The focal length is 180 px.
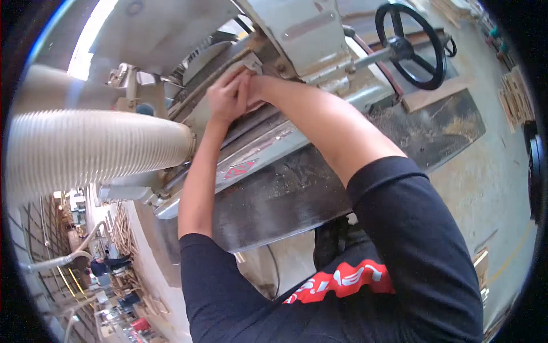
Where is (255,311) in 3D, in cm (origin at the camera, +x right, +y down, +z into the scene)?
(-2.6, 18.2, 19.1)

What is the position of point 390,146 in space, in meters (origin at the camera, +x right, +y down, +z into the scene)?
(0.113, -0.032, 0.141)

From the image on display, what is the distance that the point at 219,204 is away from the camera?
2.214 ft

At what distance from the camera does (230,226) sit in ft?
2.155

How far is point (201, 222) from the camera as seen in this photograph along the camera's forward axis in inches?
11.26

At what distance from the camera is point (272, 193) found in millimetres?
583

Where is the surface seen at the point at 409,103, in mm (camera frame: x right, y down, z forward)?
(403, -227, 369)

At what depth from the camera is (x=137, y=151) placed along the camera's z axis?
12.39 inches

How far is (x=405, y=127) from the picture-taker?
403mm

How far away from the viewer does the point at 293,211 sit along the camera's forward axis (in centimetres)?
56.1

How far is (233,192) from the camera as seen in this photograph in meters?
0.643

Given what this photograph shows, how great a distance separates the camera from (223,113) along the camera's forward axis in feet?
1.097
